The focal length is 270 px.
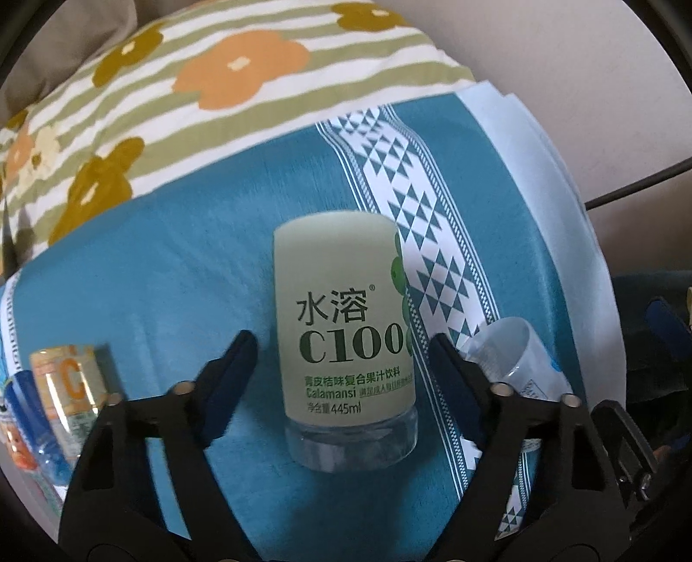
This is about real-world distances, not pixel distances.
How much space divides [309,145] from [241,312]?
0.412ft

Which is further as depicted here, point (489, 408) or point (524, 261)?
point (524, 261)

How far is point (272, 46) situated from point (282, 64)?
0.086 m

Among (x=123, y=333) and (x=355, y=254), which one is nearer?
(x=355, y=254)

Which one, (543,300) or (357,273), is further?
(543,300)

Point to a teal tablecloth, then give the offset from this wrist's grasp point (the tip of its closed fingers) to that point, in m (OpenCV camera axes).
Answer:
(172, 276), offset (-0.110, -0.027, 0.016)

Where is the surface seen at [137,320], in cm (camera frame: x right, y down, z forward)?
(-13.8, 3.7, 13.6)

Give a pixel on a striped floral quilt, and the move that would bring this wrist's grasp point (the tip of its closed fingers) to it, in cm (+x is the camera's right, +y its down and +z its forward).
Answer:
(225, 73), offset (-24.2, -42.7, 27.0)

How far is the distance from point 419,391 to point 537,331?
110 mm

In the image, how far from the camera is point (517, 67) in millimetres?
420

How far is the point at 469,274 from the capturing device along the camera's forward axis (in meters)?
0.170

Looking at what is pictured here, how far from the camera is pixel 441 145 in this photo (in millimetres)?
191

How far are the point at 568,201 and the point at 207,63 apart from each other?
0.666 metres

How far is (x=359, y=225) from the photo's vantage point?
0.104 meters

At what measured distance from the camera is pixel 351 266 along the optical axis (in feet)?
0.324

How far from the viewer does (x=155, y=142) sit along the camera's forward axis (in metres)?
0.357

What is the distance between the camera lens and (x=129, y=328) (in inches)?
5.27

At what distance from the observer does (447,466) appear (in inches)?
5.48

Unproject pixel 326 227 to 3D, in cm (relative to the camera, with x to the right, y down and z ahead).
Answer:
(-0.7, -1.5, 10.3)

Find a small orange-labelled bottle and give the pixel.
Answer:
[69,384]
